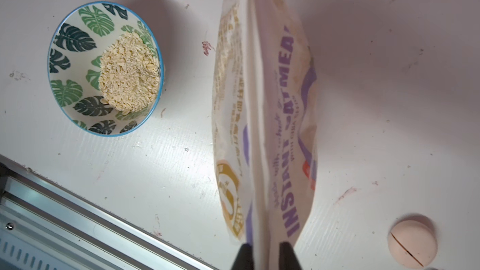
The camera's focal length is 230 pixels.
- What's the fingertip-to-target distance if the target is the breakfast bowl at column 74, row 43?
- 10.9 inches away.
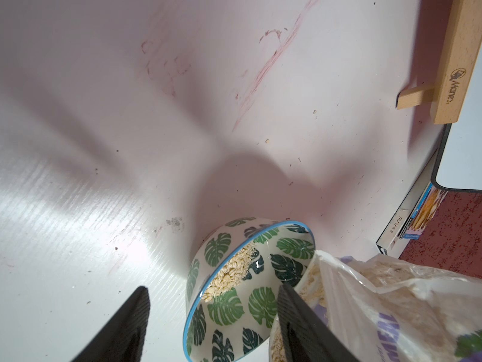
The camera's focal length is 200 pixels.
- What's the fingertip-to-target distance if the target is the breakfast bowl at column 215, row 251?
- 1.5 inches away.
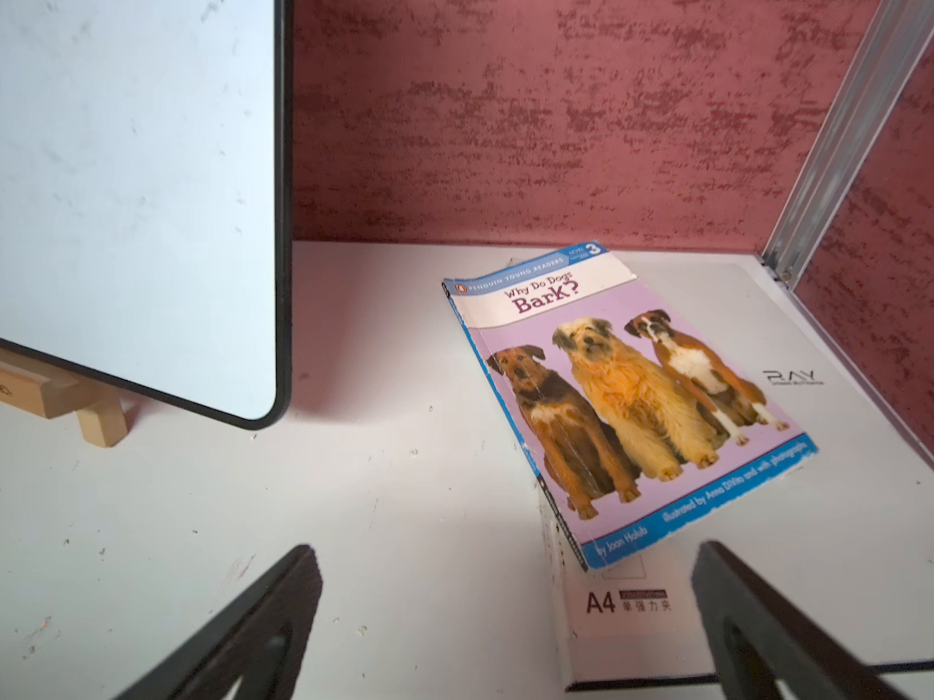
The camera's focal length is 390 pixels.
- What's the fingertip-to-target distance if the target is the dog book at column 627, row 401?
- 6.7 inches away.
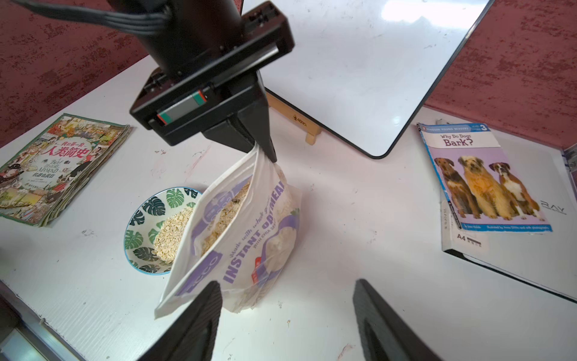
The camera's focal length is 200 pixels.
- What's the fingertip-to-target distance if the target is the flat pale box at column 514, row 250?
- 17.3 inches away.
